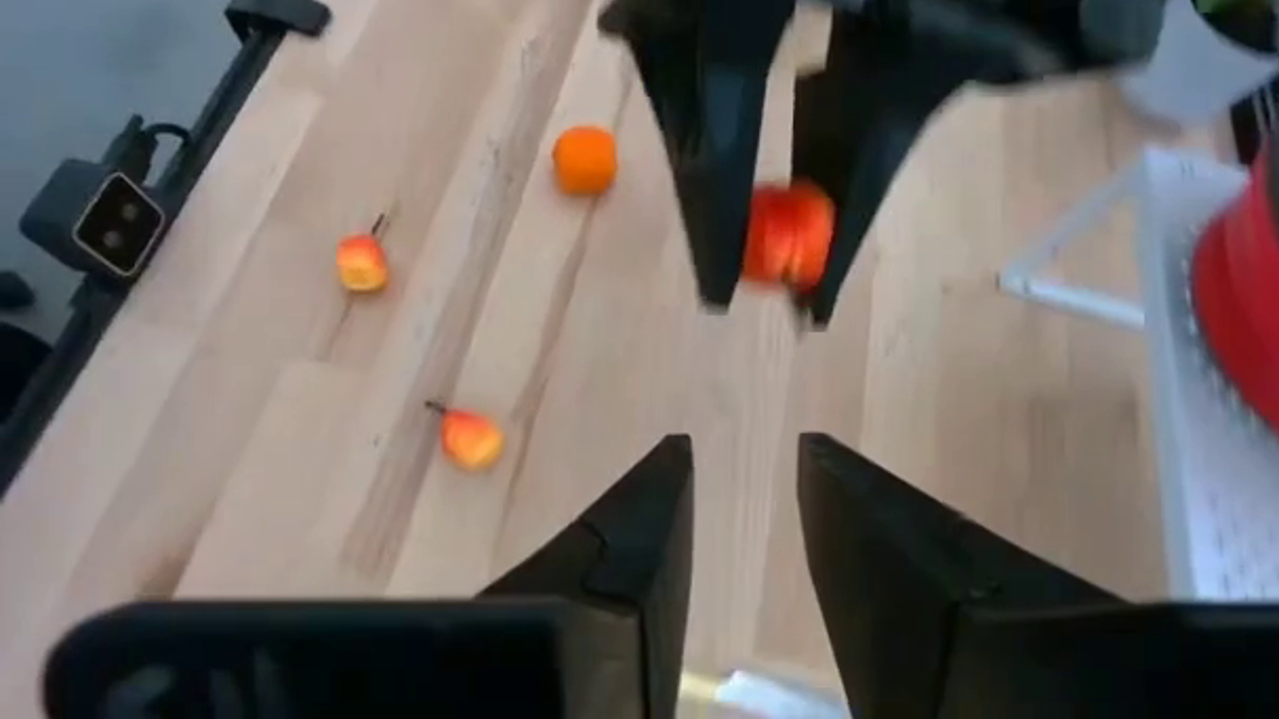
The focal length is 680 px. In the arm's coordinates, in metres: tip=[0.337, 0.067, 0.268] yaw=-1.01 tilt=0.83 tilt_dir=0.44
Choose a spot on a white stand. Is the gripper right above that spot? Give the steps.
White stand: at (1254, 501)
Where the gripper would land: (634, 610)
Gap right in the picture ≈ 0.243 m
Gap up in the picture ≈ 0.032 m
Picture right, in the arm's axes = (cos(yaw), sin(yaw)) = (cos(-1.01), sin(-1.01)) = (0.532, -0.847)
Picture up, in the arm's axes = (-sin(yaw), cos(yaw)) = (0.847, 0.532)
Move = gap right * picture right + gap up * picture up = 0.243 * (0.532, -0.847) + 0.032 * (0.847, 0.532) = (0.156, -0.189) m
Goal = tip + move = (0.337, 0.067) + (0.156, -0.189) = (0.493, -0.122) m
Distance to move = sqrt(0.156^2 + (-0.189)^2) = 0.245 m
Lined up (within 0.02 m)? 0.245 >= 0.02, so no
